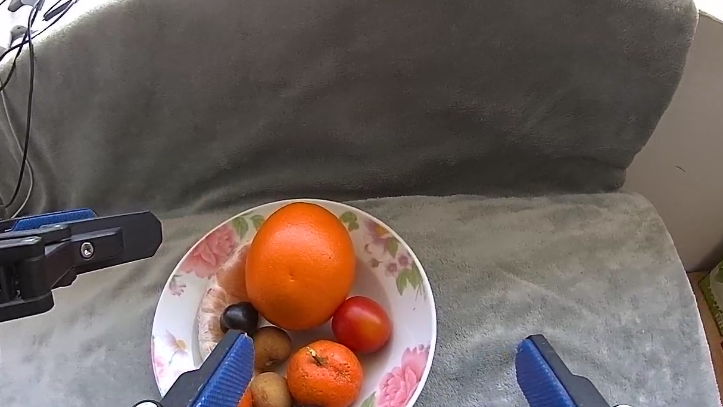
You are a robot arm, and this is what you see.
Find the true width of the large orange at [302, 263].
Options: 1.7 inches | 3.5 inches | 2.5 inches
Answer:
2.5 inches
Distance from the floral bowl at [391, 276] to the large orange at [302, 263]?
Options: 2.4 inches | 3.5 inches
Answer:
2.4 inches
nearer the camera? the large orange at [302, 263] or the floral bowl
Options: the floral bowl | the large orange
Answer:
the large orange
